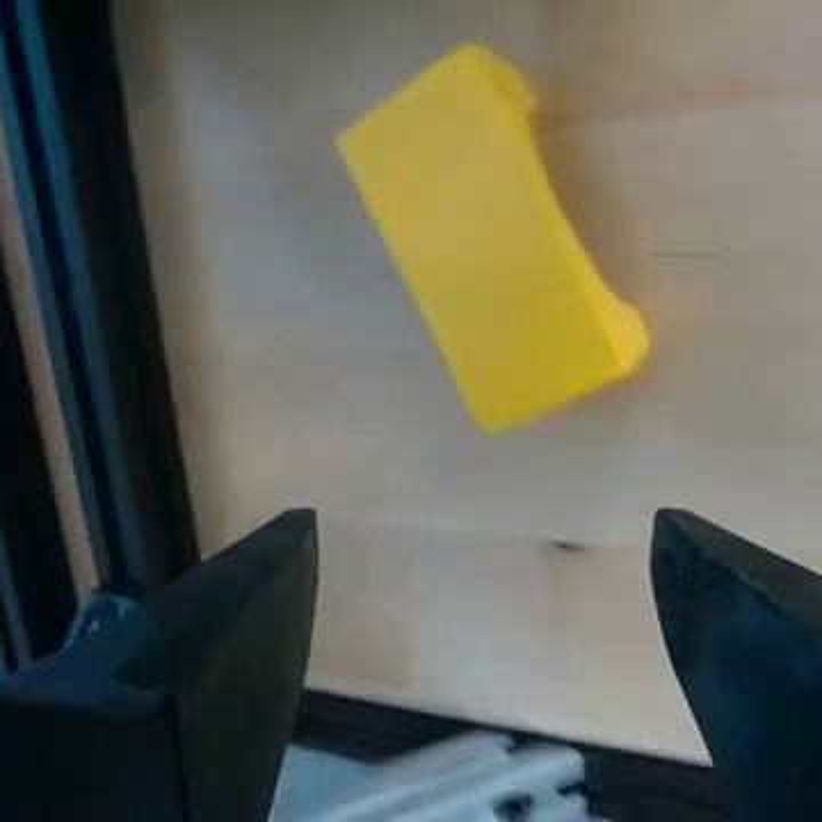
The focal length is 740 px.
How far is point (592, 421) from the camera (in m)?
0.161
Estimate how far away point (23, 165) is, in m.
0.180
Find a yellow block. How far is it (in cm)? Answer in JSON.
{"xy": [487, 240], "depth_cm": 13.1}
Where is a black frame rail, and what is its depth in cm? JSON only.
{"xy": [53, 343], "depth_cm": 19.2}
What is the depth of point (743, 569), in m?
0.084
